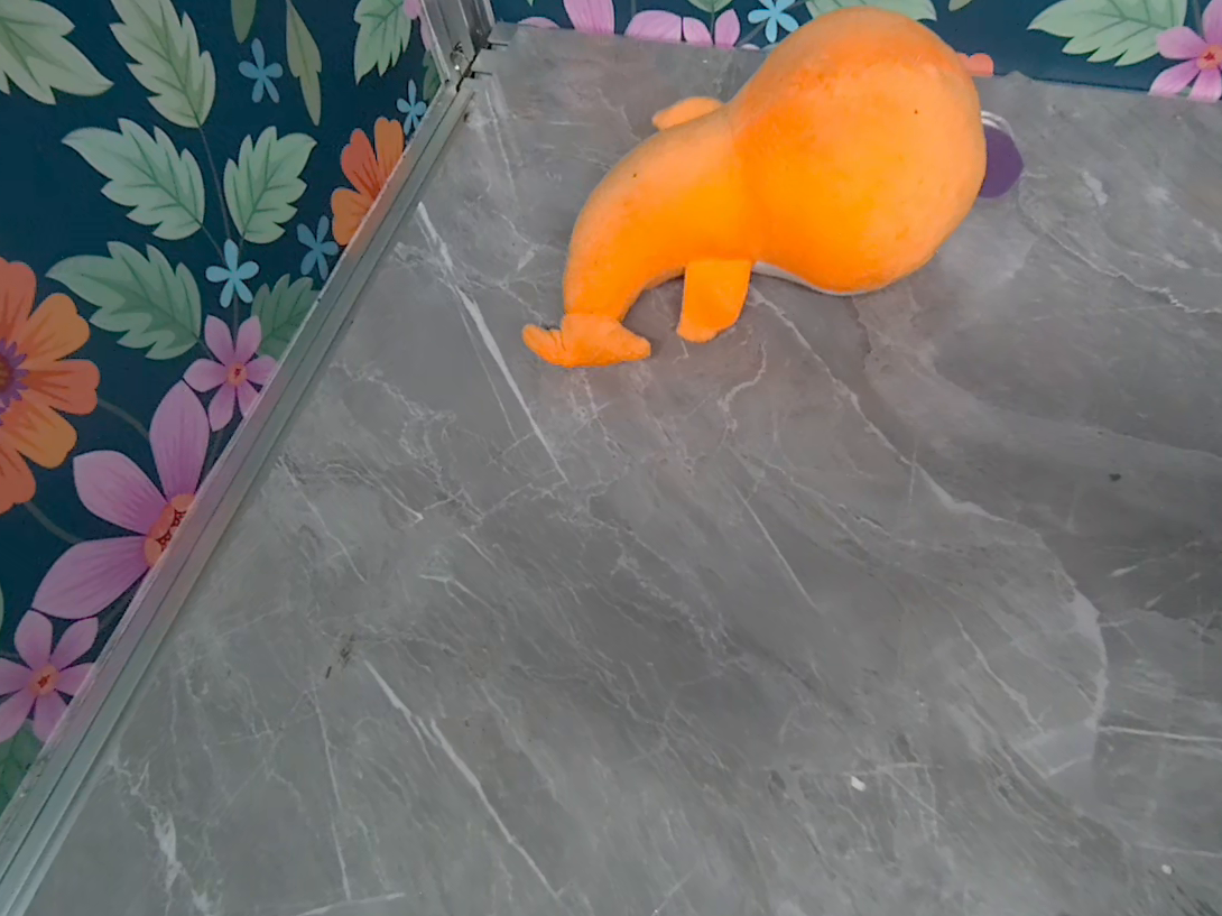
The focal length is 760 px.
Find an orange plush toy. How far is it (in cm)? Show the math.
Pixel: (817, 181)
Endpoints: (530, 347), (972, 80)
Span in the image = √((972 − 530)² + (347 − 80)²) = 516 px
Physical span ≈ 22.6 cm
Distance from the camera = focal length × physical span ÷ span in the image = 760 × 22.6 ÷ 516 = 33.3 cm
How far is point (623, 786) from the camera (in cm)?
29.1
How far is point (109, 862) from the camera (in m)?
0.29
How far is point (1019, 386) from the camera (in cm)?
35.3
